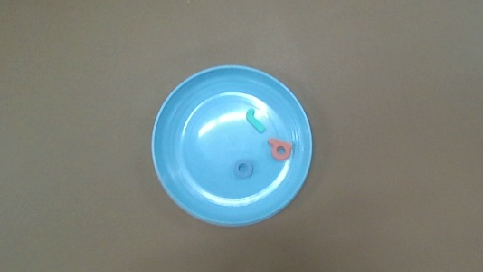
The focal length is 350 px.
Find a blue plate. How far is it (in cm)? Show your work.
Position in the image: (201, 126)
Edges: (151, 145), (312, 145)
Size in the image = 312 - 151 = 161 px
Real size ≈ 20.0 cm
Depth = focal length * real size / size in the image = 350 * 20.0 / 161 = 43.5 cm
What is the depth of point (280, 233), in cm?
47.2
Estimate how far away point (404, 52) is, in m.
0.474
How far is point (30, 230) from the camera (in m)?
0.446
